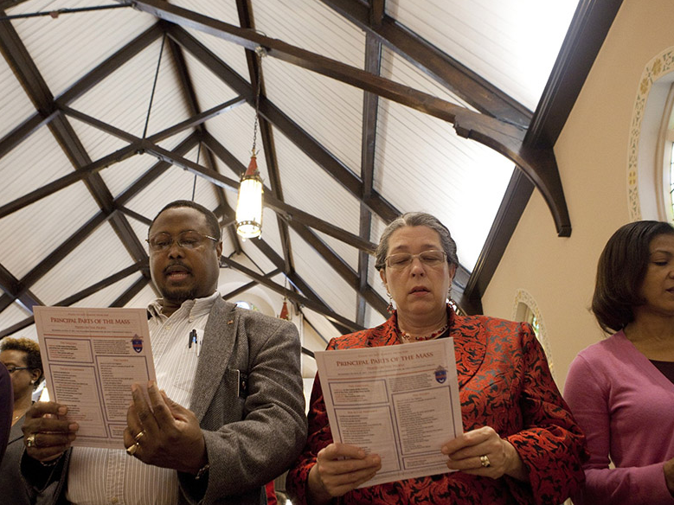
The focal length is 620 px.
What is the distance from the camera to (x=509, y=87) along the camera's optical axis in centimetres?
407

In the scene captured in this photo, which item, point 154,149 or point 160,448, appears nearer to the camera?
point 160,448

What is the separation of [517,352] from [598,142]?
7.70ft

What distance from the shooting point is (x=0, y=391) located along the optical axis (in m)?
1.46

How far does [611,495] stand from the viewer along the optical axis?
1408mm

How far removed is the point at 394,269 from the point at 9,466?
1.57 meters

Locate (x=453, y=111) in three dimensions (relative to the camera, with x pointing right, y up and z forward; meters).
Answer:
(0.73, 0.89, 3.94)

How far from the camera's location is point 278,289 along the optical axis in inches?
389

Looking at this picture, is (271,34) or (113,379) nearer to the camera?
(113,379)

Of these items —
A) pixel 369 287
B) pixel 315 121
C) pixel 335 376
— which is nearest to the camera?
pixel 335 376

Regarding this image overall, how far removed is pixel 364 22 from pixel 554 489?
3895 millimetres

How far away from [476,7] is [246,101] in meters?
3.96

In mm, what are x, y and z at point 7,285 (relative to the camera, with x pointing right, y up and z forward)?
(-4627, -467, 8383)

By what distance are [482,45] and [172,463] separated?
339 centimetres

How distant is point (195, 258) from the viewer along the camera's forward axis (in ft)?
5.74

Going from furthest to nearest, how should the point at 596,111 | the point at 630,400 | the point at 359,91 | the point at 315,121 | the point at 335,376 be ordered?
the point at 315,121 → the point at 359,91 → the point at 596,111 → the point at 630,400 → the point at 335,376

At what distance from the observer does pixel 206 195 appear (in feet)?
35.3

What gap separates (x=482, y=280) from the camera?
5.91 meters

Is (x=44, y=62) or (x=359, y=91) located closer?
(x=359, y=91)

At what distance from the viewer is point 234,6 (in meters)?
6.15

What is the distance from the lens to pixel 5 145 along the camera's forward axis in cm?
697

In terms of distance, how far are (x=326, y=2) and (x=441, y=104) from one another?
51.6 inches

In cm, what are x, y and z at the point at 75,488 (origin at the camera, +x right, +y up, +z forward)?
(-60, -54, 138)
